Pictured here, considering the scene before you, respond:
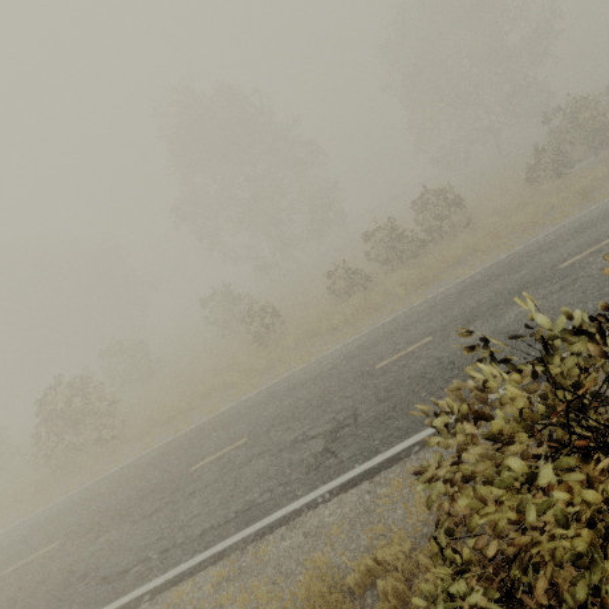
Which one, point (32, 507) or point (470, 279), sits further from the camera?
point (32, 507)

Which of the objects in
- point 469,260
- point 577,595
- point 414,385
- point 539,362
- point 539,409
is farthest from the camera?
point 469,260

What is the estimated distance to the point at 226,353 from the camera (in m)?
23.7

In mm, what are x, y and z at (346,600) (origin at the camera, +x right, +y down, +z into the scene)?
(570, 3842, 5598)

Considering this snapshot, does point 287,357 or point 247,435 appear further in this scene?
point 287,357

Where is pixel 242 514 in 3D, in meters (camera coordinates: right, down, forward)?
(-1.26, 4.33, 9.03)

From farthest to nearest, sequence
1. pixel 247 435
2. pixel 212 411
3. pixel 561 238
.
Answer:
pixel 212 411 > pixel 561 238 > pixel 247 435

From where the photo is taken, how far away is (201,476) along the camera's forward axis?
37.4 feet

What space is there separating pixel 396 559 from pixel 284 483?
3705 millimetres

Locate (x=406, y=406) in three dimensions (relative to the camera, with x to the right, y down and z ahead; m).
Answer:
(2.28, 2.25, 9.29)

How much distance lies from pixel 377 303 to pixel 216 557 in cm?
1125

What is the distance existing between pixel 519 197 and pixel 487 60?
66.1 feet

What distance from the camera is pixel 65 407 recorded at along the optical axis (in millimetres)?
19075

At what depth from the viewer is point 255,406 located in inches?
553

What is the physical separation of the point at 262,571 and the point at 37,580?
7.04 metres

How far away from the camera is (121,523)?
37.5ft

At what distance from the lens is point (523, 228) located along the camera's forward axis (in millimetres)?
16977

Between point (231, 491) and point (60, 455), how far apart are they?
507 inches

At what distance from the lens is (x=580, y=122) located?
22181 millimetres

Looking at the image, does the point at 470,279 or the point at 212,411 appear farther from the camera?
the point at 212,411

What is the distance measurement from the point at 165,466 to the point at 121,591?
455 cm
